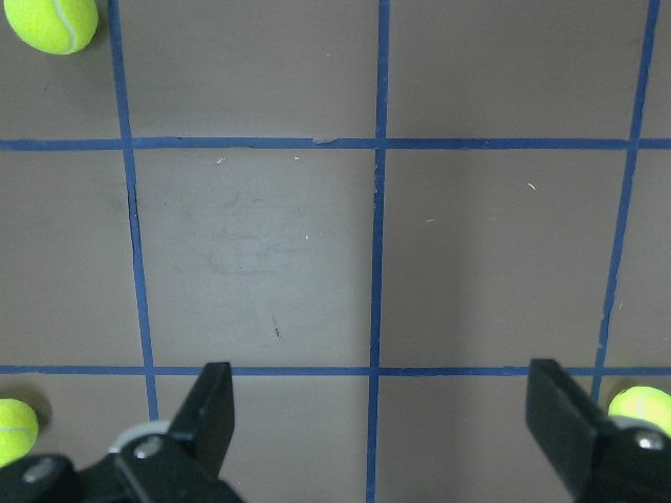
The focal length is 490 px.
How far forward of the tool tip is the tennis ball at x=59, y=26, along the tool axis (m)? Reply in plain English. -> The forward offset of the tennis ball at x=59, y=26 from the gripper's fingertips along the approach axis is 0.262 metres.
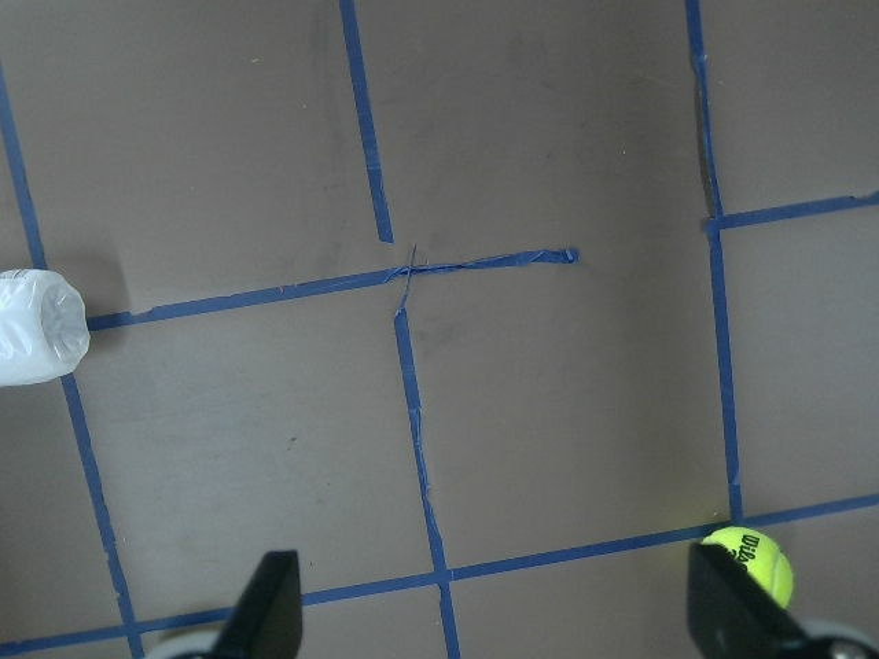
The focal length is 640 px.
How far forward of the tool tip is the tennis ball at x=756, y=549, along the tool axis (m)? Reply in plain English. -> The forward offset of the tennis ball at x=756, y=549 from the gripper's fingertips along the approach axis is 0.284 metres.
